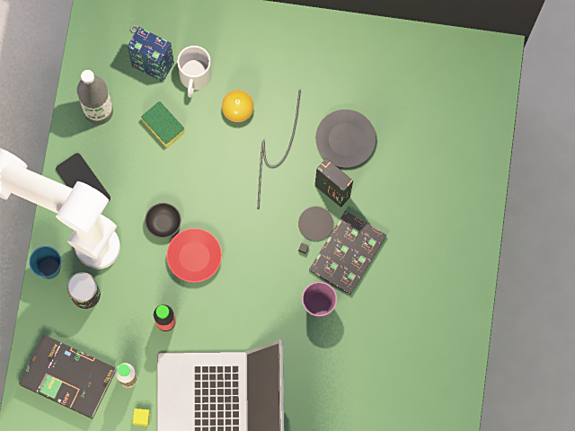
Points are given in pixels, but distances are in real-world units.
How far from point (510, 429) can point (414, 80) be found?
1.092 metres

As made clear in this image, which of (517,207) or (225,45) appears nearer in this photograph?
(225,45)

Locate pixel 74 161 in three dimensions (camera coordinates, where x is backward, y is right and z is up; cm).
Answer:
(-460.8, -55.2, 14.1)

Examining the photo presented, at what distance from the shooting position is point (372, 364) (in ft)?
14.778

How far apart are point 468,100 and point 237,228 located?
695mm

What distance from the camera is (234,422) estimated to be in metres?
4.454

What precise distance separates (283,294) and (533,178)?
1070mm

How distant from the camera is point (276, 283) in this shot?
179.09 inches

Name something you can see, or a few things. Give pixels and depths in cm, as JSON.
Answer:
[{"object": "bottle", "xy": [164, 318], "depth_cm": 439.4}, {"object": "can", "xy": [84, 290], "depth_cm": 442.7}]

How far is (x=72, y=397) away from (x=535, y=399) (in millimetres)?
1414

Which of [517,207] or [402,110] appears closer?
[402,110]

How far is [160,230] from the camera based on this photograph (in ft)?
15.003

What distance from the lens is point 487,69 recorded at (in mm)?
4686

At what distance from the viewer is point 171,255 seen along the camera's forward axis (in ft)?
14.912

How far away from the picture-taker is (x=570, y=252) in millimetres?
5205

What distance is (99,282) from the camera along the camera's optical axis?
4.544 meters

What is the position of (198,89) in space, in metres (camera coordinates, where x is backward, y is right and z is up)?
(-4.660, -0.234, 0.330)
